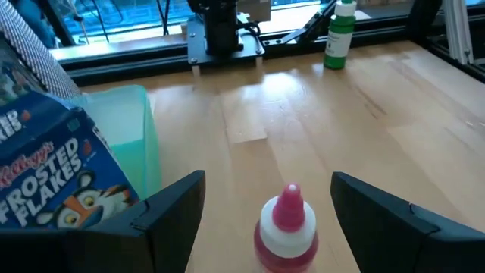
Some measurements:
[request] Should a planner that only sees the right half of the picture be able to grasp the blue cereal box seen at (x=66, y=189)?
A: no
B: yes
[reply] A: no
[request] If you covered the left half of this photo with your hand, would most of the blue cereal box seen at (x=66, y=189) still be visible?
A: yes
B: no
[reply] B: no
